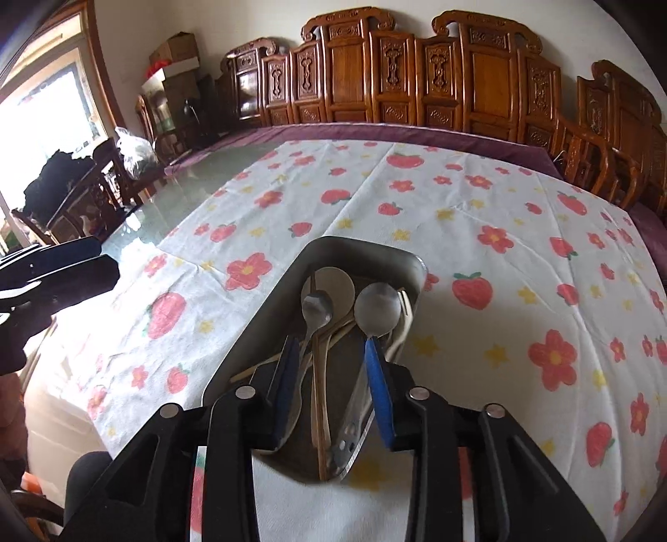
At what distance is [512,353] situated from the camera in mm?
197

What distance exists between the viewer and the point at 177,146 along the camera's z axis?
130.0cm

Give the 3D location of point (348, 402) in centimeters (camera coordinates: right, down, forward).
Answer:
(1.4, 10.1, 19.9)

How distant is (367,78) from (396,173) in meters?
0.946

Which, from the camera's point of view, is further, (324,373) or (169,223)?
(169,223)

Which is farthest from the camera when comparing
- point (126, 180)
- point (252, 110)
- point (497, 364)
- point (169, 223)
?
point (252, 110)

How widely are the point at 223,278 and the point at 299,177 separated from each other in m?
0.276

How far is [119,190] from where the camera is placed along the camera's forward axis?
1011mm

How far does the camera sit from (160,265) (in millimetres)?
382

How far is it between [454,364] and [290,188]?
409 millimetres

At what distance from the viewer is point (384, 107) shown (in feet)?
3.358

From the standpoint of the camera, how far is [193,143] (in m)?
1.381

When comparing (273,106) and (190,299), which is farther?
(273,106)

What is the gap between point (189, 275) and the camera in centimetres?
34.6

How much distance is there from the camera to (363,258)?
0.258 metres

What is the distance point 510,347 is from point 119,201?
169.6 cm

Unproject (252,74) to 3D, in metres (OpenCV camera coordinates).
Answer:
(-0.513, -1.324, 1.190)

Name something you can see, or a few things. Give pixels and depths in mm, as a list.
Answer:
- large metal spoon (377, 308): 228 mm
- wooden spoon (333, 284): 254 mm
- tray (358, 244): 252 mm
